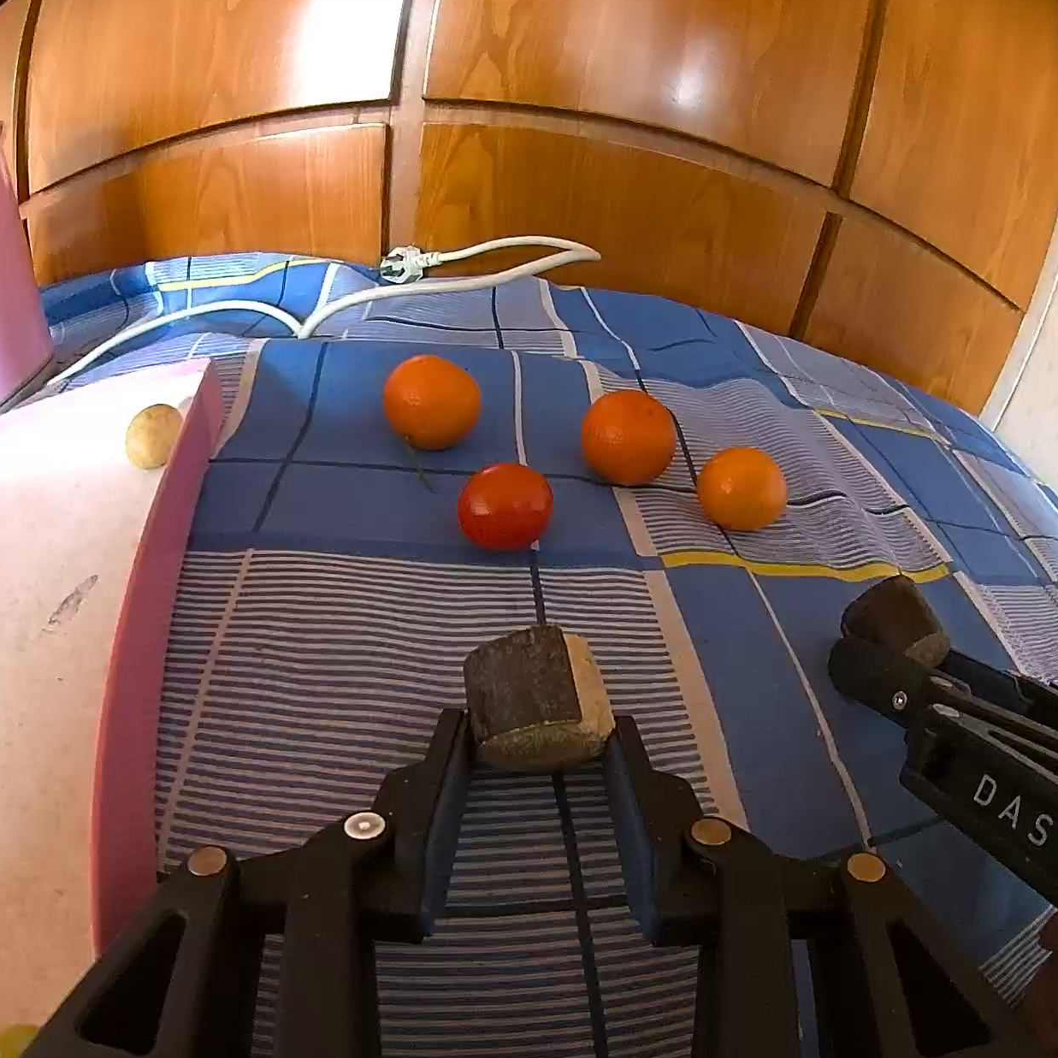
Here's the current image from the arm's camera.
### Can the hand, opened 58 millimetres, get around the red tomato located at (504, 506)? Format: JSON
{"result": true}

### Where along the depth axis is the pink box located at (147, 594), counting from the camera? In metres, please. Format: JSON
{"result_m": 0.106}

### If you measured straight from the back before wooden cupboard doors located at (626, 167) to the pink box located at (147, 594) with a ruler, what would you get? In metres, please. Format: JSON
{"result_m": 0.436}

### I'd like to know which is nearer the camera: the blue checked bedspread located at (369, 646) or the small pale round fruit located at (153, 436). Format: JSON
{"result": "blue checked bedspread"}

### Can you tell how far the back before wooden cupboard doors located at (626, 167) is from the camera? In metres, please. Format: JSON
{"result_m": 0.316}

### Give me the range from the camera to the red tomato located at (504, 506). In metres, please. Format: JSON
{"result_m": 0.158}

